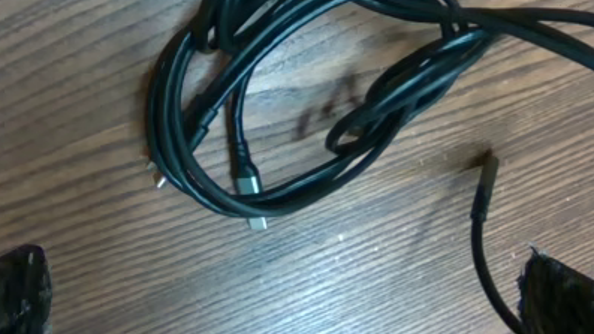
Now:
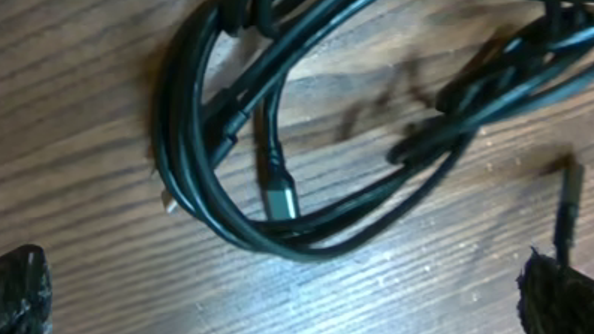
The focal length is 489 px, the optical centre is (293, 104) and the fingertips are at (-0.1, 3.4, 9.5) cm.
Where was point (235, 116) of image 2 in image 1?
[206, 112]
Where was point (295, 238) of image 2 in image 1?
[259, 202]
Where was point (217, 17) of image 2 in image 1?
[189, 40]
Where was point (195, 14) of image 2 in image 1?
[173, 40]
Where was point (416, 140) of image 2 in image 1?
[342, 127]
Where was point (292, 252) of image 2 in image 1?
[257, 210]
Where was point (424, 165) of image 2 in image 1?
[358, 153]
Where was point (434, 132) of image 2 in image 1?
[355, 119]
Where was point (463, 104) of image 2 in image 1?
[375, 98]
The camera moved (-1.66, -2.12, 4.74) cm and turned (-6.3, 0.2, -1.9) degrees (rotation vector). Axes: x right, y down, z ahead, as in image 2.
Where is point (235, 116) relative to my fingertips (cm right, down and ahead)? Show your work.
Same point in image 1: (206, 112)
Lens distortion: small
With the camera's turn undone = (206, 112) rotated by (6.3, -0.2, 1.9) degrees = (205, 55)
Shift in y = 55 - 116 = -61 px
Pixels from centre = 55 - 104 = -49 px
Depth = (focal length * move down - pixels from centre * move ahead) / shift = (489 * (-2.12) - (-49) * 4.74) / (-61) = (-1036.68 - (-232.26)) / (-61) = -804.42 / (-61) = 13.2 cm
Right of the camera = (x - centre x) * depth / focal length = (235 - 293) * 13.2 / 489 = -1.6 cm
Down from the camera = (y - centre y) * depth / focal length = (116 - 104) * 13.2 / 489 = 0.3 cm
Offset = (right, down, depth) - fingertips = (-1.6, 0.3, 13.2) - (-0.1, 3.4, 9.5) = (-1.5, -3.1, 3.7) cm
Between the fingers? no
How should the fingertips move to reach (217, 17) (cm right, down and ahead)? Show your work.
Same point in image 1: (189, 40)
Lens distortion: small
With the camera's turn undone = (189, 40) rotated by (6.3, -0.2, 1.9) degrees = (188, -19)
Shift in y = -19 - 17 = -36 px
Pixels from centre = -19 - 104 = -123 px
Depth = (focal length * move down - pixels from centre * move ahead) / shift = (489 * (-2.12) - (-123) * 4.74) / (-36) = (-1036.68 - (-583.02)) / (-36) = -453.66 / (-36) = 12.6 cm
Right of the camera = (x - centre x) * depth / focal length = (217 - 293) * 12.6 / 489 = -2.0 cm
Down from the camera = (y - centre y) * depth / focal length = (17 - 104) * 12.6 / 489 = -2.2 cm
Offset = (right, down, depth) - fingertips = (-2.0, -2.2, 12.6) - (-0.1, 3.4, 9.5) = (-1.9, -5.6, 3.1) cm
Between the fingers? no
